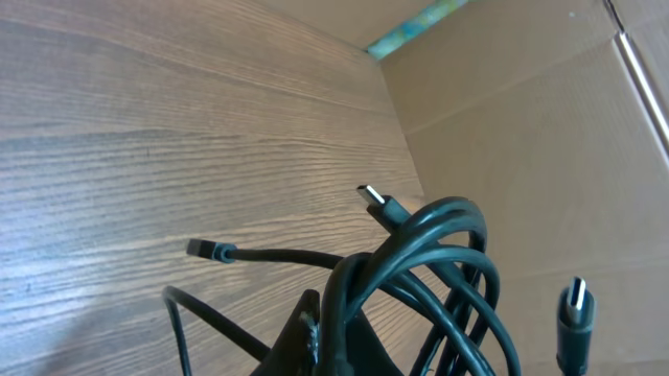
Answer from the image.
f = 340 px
the spot at pixel (590, 265) depth value (inches)	25
the spot at pixel (271, 225) depth value (inches)	18
the spot at pixel (252, 150) depth value (inches)	18
the spot at pixel (263, 165) depth value (inches)	19
the spot at pixel (152, 214) depth value (inches)	13
